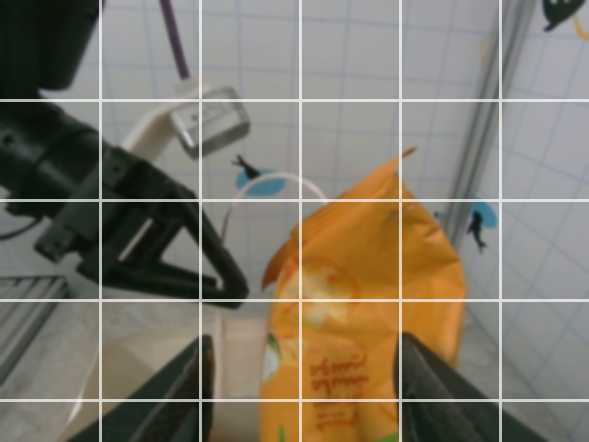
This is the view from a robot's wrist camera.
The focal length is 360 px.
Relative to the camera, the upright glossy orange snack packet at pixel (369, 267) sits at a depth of 118 mm.
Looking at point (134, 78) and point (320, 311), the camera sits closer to point (320, 311).
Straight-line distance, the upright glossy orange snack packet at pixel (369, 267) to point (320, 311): 24 mm.
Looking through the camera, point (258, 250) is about 688 mm away.
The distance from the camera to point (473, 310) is 663 mm.
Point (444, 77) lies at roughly 575 mm from the camera.
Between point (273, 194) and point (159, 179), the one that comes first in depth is point (159, 179).
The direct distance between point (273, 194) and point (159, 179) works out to 447 mm.
